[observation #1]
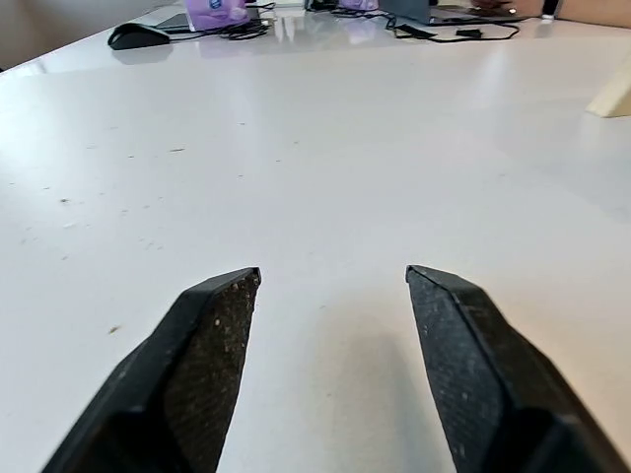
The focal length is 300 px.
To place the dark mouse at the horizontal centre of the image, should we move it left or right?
Right

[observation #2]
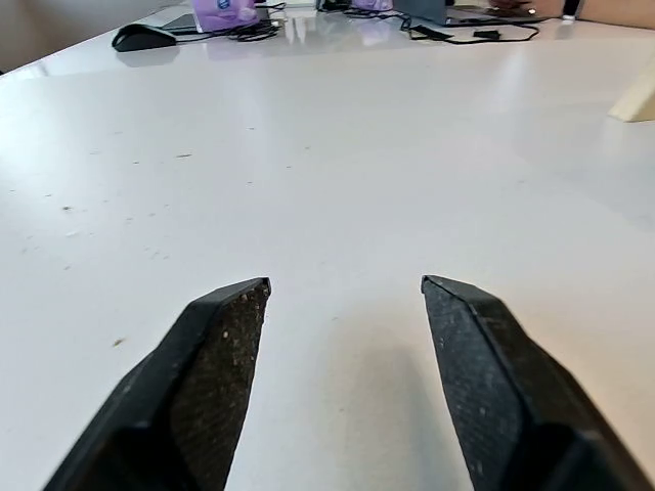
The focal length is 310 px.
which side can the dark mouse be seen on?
Left

